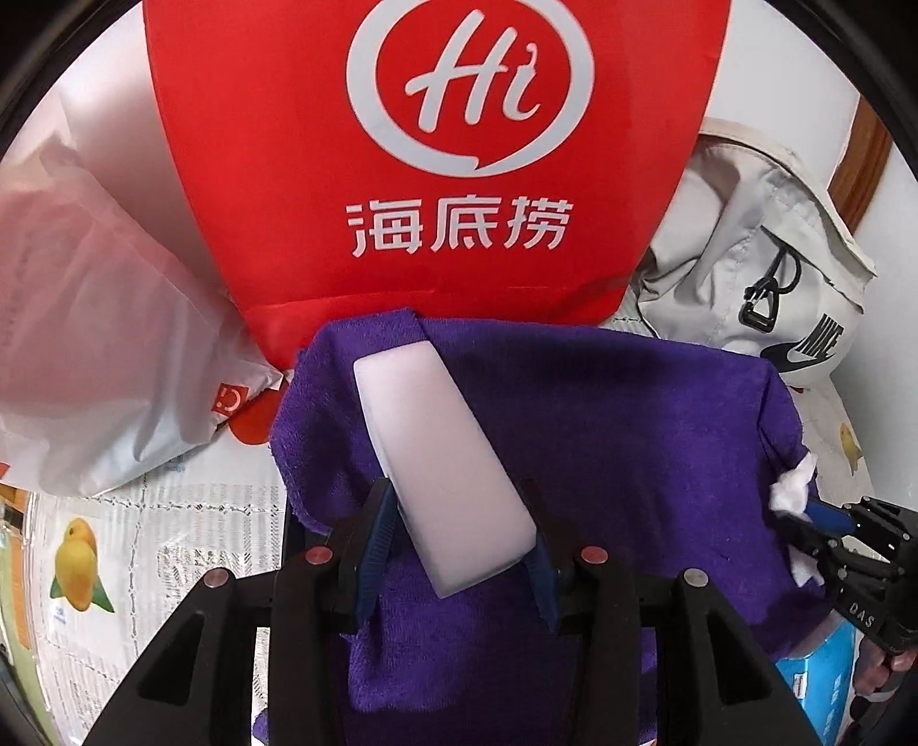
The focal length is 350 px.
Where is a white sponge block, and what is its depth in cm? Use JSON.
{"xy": [470, 524], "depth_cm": 9.2}
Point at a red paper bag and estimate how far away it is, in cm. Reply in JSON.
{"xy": [431, 156], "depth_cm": 10.5}
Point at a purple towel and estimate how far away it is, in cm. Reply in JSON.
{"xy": [661, 446], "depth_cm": 18.7}
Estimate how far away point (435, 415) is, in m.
0.105
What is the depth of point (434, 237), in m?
0.138
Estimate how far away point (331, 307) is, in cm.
16.2
